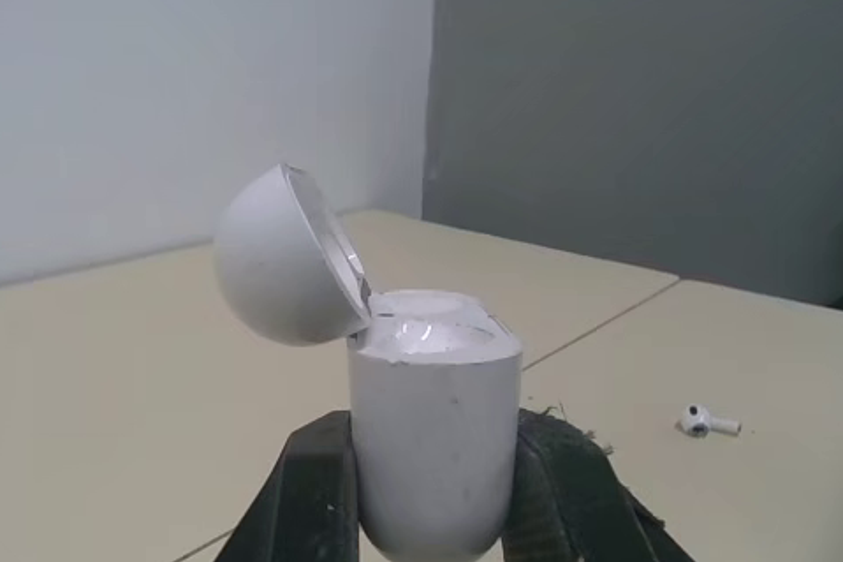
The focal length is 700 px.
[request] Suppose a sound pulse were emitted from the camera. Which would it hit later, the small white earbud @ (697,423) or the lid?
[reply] The small white earbud.
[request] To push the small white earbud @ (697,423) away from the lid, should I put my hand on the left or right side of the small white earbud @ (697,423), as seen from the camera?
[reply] Left.
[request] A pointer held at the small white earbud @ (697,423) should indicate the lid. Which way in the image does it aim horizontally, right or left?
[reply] Left.
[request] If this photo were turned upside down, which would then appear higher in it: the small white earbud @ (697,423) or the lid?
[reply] The small white earbud.
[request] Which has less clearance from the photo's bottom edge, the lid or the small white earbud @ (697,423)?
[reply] The small white earbud.
